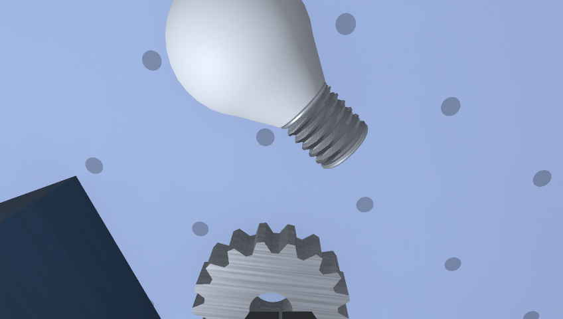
The distance from the camera to the gear at [271, 275] comes out to 7.9 cm.
As for the bulb at [261, 70] and point [382, 218], the farther away is point [382, 218].
From the lens, point [545, 145] is about 7.7 cm away.
Relative to the camera, point [200, 261] sits at a depth of 8.8 cm.
Relative to the camera, point [176, 276] sits at a depth of 9.0 cm.
